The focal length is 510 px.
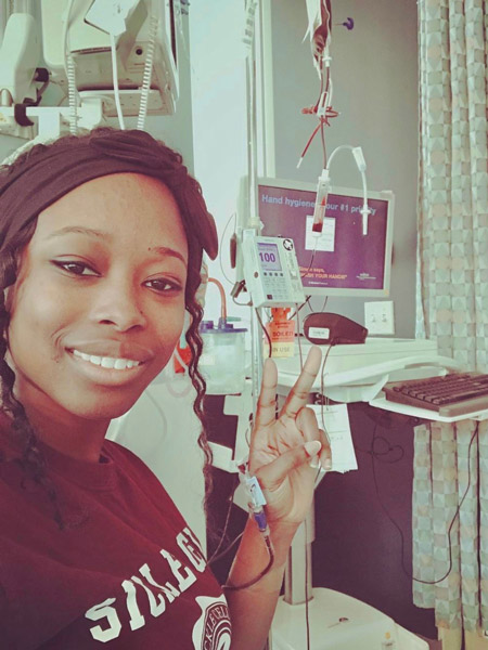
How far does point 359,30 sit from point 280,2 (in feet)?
1.04

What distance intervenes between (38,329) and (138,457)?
0.25 metres

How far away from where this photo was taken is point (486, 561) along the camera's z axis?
1571mm

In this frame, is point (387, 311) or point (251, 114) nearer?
point (251, 114)

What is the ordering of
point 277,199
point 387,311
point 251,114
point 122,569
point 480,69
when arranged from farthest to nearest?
point 387,311, point 480,69, point 277,199, point 251,114, point 122,569

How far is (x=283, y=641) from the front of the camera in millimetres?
1177

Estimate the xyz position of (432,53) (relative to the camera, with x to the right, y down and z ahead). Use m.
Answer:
(0.59, -0.86, 1.62)

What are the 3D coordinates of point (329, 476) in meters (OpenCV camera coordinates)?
(0.29, 0.52, 1.77)

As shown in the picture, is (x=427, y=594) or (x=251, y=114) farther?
(x=427, y=594)

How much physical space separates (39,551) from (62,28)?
0.60m

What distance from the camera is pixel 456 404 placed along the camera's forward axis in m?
1.11

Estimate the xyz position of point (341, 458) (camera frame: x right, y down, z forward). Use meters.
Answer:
(0.19, 0.26, 1.00)

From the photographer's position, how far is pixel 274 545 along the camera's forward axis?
75cm

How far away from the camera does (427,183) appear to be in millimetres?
1650

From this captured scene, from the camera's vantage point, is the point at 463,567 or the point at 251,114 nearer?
the point at 251,114

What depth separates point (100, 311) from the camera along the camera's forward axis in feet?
1.65

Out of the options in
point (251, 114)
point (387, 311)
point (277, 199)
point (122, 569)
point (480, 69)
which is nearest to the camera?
point (122, 569)

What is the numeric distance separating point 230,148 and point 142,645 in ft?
2.23

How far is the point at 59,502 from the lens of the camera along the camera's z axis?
0.48m

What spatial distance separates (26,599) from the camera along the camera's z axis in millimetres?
419

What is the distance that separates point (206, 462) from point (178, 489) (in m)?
0.06

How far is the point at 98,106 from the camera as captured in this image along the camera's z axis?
0.66 m

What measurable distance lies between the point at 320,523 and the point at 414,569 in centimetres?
32
